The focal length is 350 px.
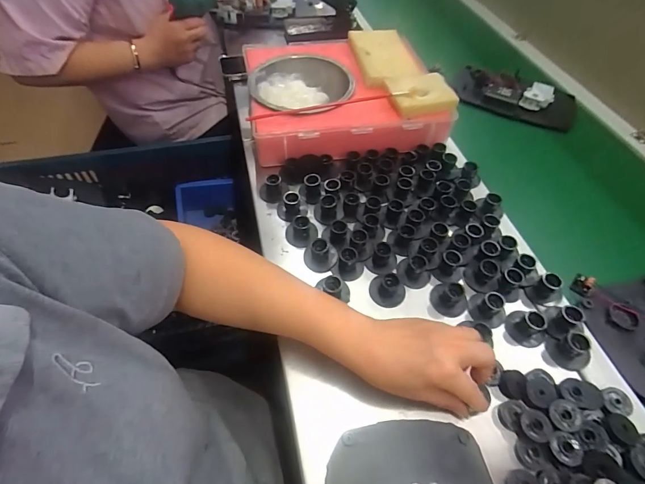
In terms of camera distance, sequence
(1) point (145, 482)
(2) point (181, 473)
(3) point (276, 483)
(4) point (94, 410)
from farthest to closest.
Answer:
1. (3) point (276, 483)
2. (2) point (181, 473)
3. (1) point (145, 482)
4. (4) point (94, 410)

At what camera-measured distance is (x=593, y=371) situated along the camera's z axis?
360 mm

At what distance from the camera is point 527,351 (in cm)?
40.1

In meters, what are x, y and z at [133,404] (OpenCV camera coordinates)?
(-0.121, 0.105, 0.223)

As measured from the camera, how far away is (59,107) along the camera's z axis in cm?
70.1

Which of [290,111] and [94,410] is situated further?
[290,111]

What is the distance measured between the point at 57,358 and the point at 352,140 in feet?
1.38

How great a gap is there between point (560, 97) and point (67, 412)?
78.9 cm

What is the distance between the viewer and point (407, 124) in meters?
0.50

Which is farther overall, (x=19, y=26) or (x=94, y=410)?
(x=19, y=26)

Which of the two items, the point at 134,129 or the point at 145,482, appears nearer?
the point at 145,482

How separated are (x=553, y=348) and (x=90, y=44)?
836 millimetres

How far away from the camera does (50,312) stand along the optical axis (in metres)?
0.20

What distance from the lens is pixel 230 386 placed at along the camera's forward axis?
0.48 meters

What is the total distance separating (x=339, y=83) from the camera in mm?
580

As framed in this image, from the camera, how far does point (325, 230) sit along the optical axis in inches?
17.93

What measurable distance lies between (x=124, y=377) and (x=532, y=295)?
429 mm

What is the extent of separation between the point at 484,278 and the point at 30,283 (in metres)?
0.42

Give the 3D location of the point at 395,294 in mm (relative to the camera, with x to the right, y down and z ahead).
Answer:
(85, 61, 406)

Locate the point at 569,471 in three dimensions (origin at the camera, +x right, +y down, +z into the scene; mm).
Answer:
(213, 198, 299)

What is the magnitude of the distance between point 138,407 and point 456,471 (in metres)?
0.26

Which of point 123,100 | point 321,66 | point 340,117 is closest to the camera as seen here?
point 340,117

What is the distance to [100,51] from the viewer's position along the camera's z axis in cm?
62.0
